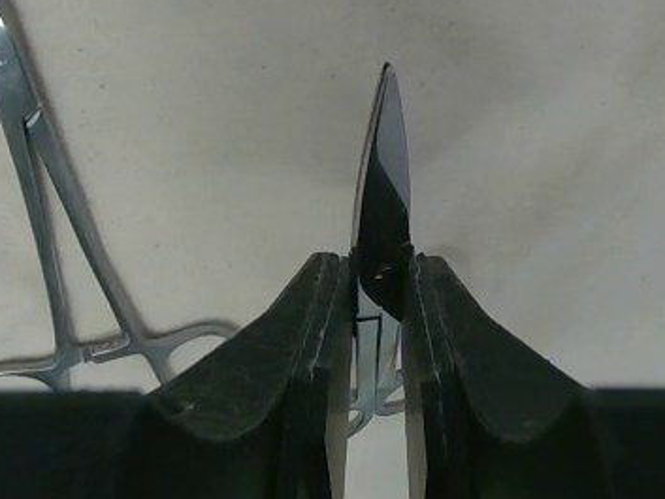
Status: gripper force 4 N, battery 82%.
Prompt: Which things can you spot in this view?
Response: Two metal instruments with finger loops, dark gripper fingers, a pale surface

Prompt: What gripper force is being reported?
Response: The reported gripper force is 4 N.

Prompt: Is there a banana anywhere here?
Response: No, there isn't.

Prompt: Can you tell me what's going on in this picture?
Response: A dark two-fingered gripper is positioned over a pointed metal instrument on a pale surface, with another metal instrument lying off to the left.

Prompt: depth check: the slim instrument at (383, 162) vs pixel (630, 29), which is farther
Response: pixel (630, 29)

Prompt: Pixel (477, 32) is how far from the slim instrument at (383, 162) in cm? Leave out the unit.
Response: 4.5

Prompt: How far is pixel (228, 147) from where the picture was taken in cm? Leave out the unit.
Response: 15.9

